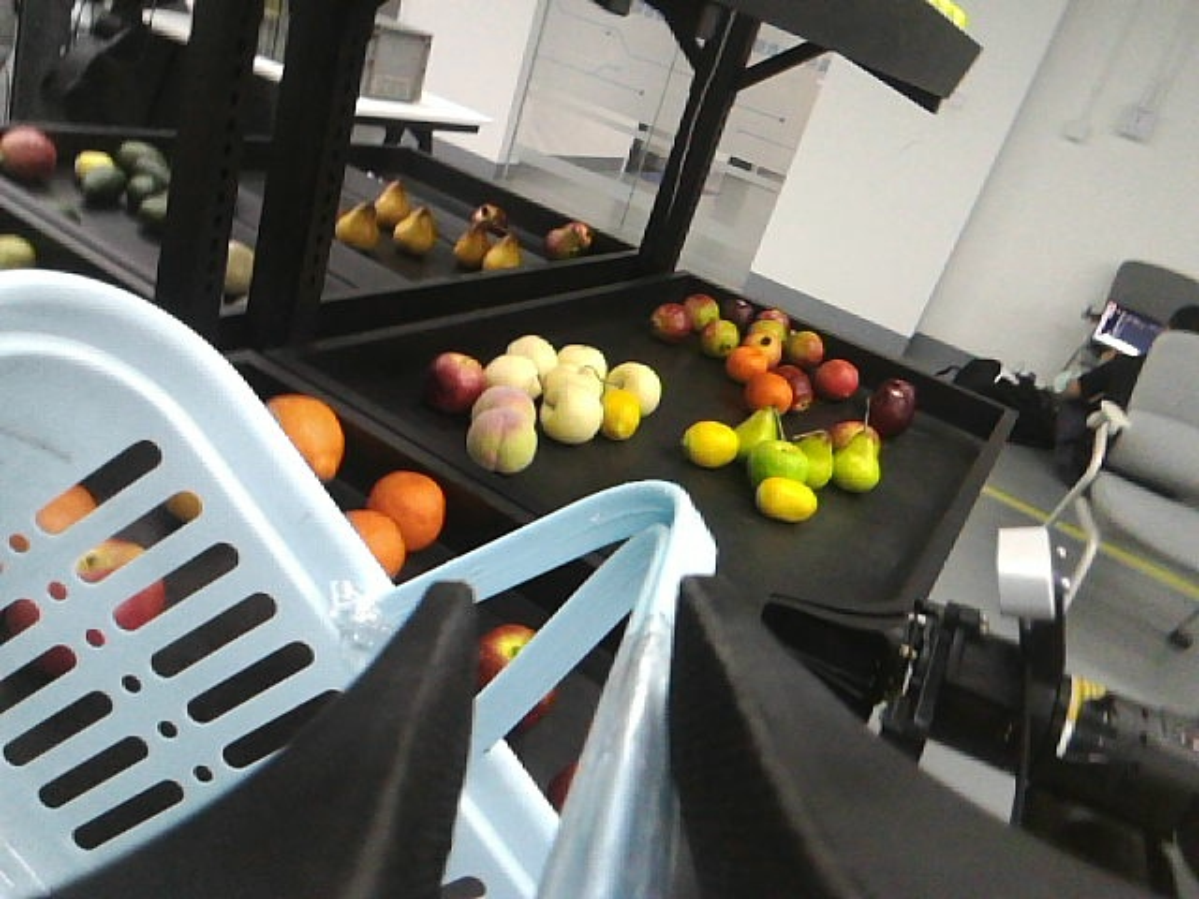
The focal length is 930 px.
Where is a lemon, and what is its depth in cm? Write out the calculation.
Pixel: (709, 441)
Opposite edges: (682, 443), (739, 443)
Apparent size = 739 − 682 = 57 px
True size ≈ 7.7 cm
Depth = focal length × true size / apparent size = 930 × 7.7 / 57 = 125.6 cm
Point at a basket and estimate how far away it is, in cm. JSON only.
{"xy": [169, 710], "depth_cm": 28.3}
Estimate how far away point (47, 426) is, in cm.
24.3
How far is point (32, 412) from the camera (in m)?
0.24
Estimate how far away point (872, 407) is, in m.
1.65
